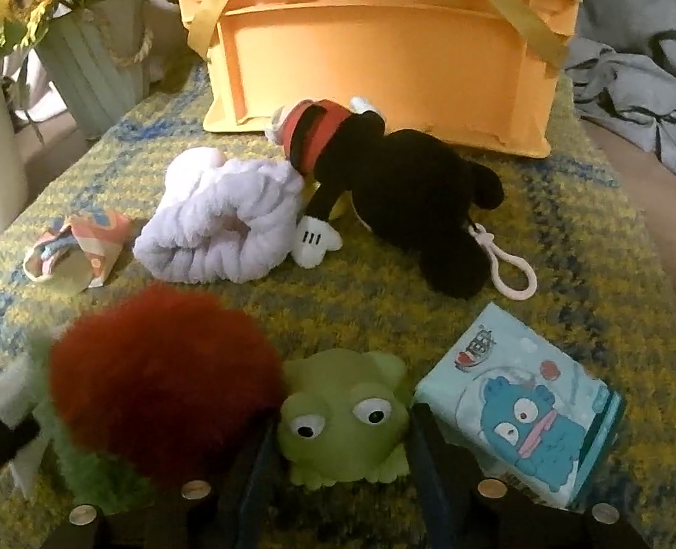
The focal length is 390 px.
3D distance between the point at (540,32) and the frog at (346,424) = 0.255 m
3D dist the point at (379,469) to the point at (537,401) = 0.058 m
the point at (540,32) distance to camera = 0.193 m
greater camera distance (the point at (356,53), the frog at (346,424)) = the point at (356,53)
